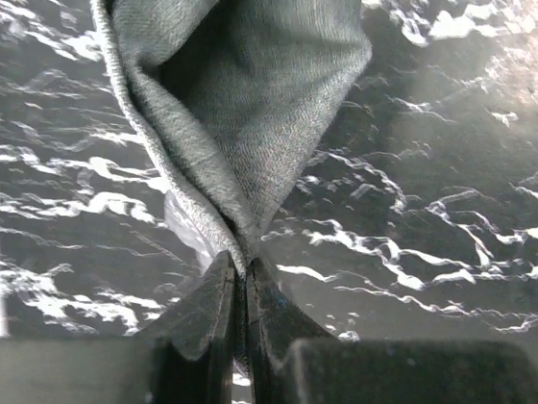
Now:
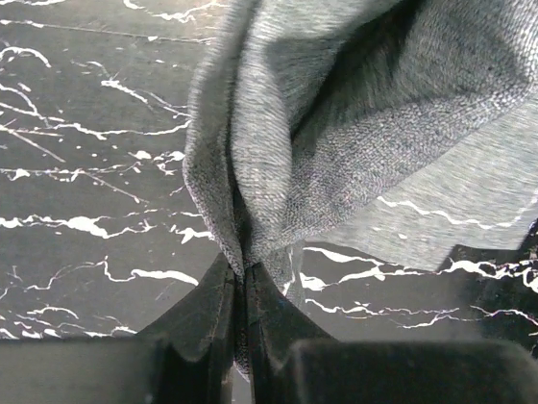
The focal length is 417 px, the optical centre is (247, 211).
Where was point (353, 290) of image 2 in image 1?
[446, 289]
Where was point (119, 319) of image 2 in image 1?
hidden
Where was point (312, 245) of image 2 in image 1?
[406, 247]
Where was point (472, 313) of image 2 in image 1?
out of view
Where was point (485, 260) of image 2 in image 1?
out of view
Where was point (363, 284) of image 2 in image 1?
[454, 284]
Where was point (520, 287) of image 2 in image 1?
out of view
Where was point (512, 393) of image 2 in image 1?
on the gripper
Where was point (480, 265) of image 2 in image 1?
out of view
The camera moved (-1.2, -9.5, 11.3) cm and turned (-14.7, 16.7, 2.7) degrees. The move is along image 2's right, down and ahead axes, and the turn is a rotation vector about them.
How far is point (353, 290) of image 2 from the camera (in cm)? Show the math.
Same point in image 1: (446, 289)
Lens distortion: small
With the camera's turn undone = (446, 289) rotated by (14.7, -16.7, -2.7) degrees = (310, 173)
Shift in y = 173 - 290 = -117 px
Pixels from centre = 173 - 211 = -38 px
Depth = (focal length * move down - pixels from centre * move ahead) / shift = (417 * (-9.5) - (-38) * 11.3) / (-117) = (-3961.5 - (-429.4)) / (-117) = -3532.1 / (-117) = 30.2 cm
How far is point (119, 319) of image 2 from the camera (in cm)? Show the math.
Same point in image 1: hidden, so can't triangulate
Depth by eye ≈ 32.4 cm
